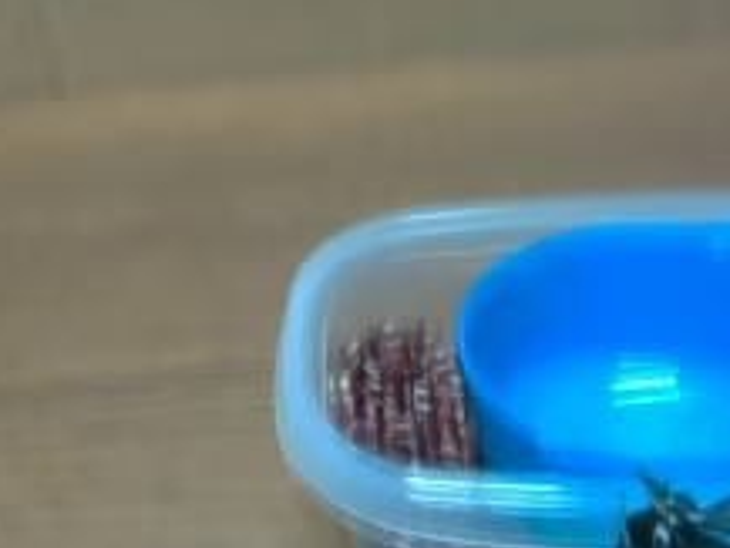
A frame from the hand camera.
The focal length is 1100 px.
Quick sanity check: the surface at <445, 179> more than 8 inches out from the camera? Yep.
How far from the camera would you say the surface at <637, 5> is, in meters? About 0.602 meters.
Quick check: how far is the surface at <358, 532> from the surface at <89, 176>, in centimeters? About 30.0 centimeters.
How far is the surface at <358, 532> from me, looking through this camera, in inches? About 10.9 inches.
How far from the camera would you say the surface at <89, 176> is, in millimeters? About 525 millimeters.
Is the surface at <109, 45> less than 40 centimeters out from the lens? Nope.
